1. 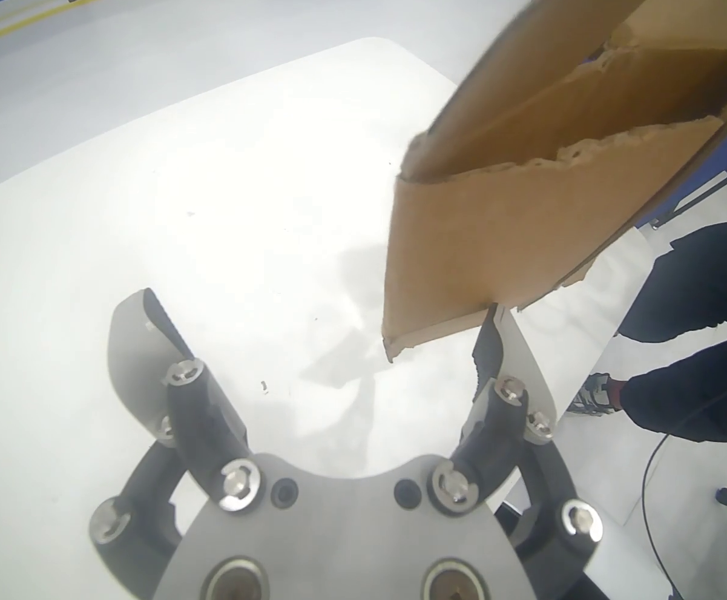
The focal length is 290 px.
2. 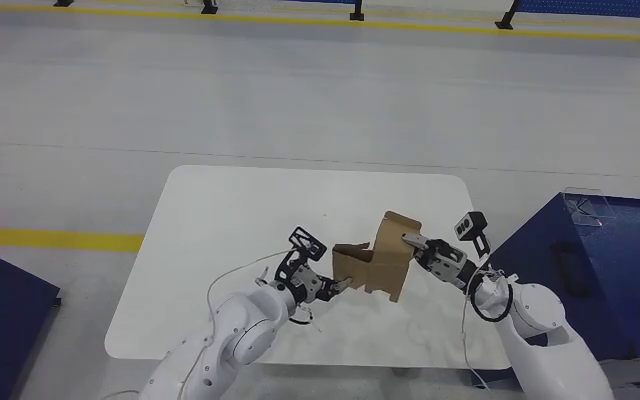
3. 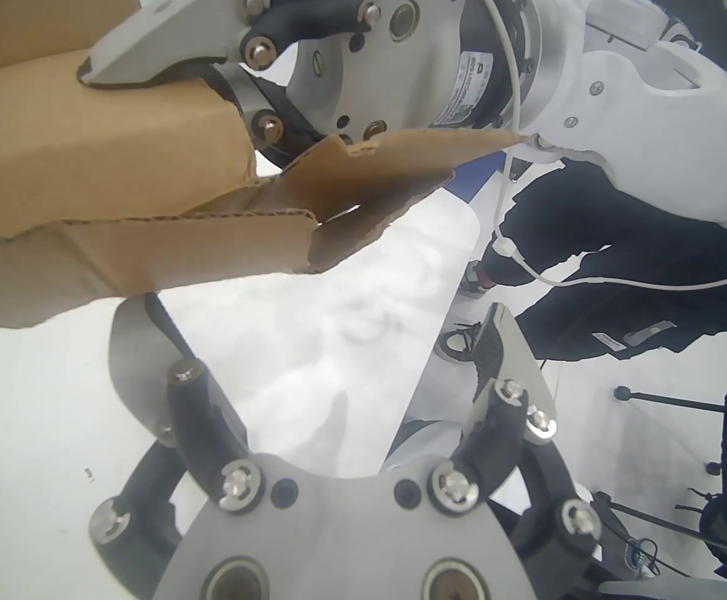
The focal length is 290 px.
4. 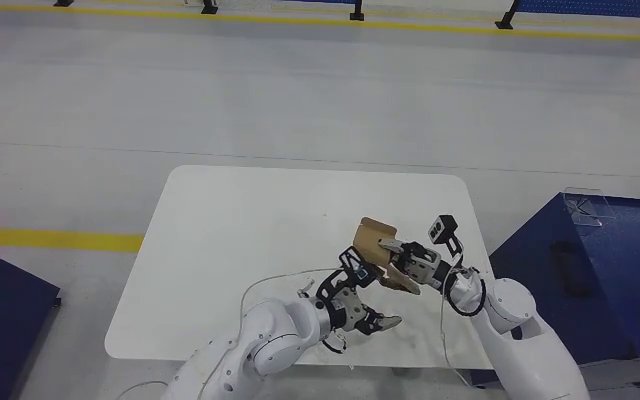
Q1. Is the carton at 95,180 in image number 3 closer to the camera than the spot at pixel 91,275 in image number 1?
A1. yes

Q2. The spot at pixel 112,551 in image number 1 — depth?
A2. 5.5 centimeters

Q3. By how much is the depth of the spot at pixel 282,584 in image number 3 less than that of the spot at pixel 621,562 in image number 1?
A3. 48.4 centimeters

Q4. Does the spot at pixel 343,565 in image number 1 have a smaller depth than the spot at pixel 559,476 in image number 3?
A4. yes

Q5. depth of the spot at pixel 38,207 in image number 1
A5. 28.1 centimeters

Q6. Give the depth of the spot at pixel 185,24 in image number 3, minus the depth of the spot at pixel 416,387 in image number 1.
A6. -21.0 centimeters

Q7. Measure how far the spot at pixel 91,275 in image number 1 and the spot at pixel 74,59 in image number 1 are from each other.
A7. 227.3 centimeters

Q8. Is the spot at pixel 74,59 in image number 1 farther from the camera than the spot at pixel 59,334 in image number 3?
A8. yes

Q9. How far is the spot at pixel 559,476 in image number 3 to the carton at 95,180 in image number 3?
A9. 13.5 centimeters

